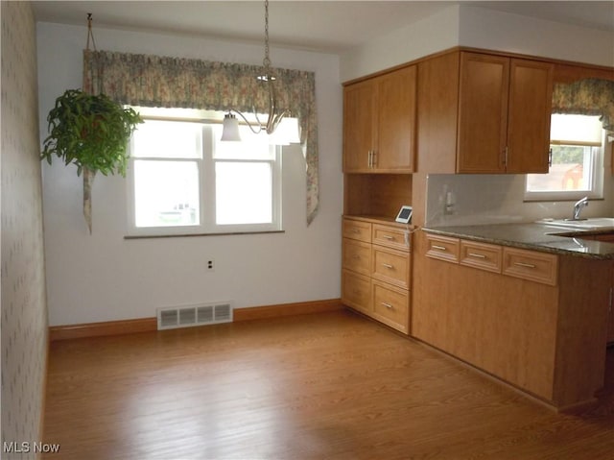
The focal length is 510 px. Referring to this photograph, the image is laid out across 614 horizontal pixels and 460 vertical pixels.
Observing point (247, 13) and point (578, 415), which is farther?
point (247, 13)

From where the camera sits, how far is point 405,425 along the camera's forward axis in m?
2.79

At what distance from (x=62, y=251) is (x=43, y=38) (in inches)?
65.6

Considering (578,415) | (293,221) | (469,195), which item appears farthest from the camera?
(293,221)

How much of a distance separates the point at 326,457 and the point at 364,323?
2.29 m

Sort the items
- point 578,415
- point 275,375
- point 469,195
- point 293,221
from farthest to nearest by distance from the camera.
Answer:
1. point 293,221
2. point 469,195
3. point 275,375
4. point 578,415

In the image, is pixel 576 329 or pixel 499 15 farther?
pixel 499 15

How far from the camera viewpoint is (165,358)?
3.79m

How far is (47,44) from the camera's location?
3951mm

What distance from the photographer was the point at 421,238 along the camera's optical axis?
4.00m

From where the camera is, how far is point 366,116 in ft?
15.3

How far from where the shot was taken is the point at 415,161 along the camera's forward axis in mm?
4043

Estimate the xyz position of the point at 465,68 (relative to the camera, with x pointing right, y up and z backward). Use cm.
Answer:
(112, 113, -356)

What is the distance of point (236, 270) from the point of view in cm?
473

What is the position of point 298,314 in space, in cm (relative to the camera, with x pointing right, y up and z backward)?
(-8, -83, -498)

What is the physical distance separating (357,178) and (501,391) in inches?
101

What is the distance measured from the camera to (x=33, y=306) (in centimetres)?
236

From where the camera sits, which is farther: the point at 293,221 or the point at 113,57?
the point at 293,221

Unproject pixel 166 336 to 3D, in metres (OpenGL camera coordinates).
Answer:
(-1.19, -0.90, -4.30)

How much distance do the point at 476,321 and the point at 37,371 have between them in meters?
2.66

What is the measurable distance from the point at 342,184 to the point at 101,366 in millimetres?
2759

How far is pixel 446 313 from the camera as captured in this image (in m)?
3.73

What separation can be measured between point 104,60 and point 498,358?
3.67 m
